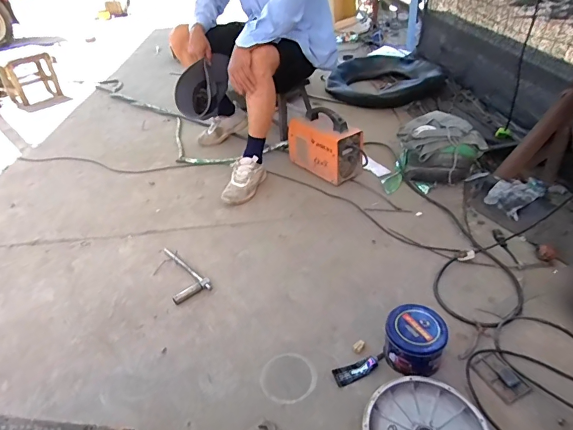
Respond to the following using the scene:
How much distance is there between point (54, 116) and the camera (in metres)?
2.002

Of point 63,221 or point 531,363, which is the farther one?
point 63,221

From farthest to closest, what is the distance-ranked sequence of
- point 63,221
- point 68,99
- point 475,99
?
point 68,99 → point 475,99 → point 63,221

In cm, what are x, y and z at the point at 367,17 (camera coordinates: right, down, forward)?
(53.1, -129.1, 260.5)

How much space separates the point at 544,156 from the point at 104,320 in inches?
51.60

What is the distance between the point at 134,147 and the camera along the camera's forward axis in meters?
1.714

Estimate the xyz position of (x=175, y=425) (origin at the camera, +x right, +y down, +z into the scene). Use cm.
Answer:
(-21.9, 41.5, 78.4)

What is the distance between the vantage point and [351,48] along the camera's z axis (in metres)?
2.478

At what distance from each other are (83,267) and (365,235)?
0.837m

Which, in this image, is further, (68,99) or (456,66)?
(68,99)

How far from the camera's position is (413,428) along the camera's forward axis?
718 millimetres

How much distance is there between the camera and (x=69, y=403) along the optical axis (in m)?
0.817

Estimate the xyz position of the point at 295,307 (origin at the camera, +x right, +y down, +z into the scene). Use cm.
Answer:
(2.4, 24.3, 104.8)

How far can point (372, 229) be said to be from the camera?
4.009 feet

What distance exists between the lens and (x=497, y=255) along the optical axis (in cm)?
106.7

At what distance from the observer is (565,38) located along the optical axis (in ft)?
3.669

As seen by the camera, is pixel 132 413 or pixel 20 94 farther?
pixel 20 94

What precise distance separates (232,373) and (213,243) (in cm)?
44.4

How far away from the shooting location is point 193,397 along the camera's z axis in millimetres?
833

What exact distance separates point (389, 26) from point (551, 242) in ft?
6.379

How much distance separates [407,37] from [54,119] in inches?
75.95

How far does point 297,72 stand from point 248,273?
80.2cm

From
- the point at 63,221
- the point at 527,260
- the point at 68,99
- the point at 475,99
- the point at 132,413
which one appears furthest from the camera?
the point at 68,99
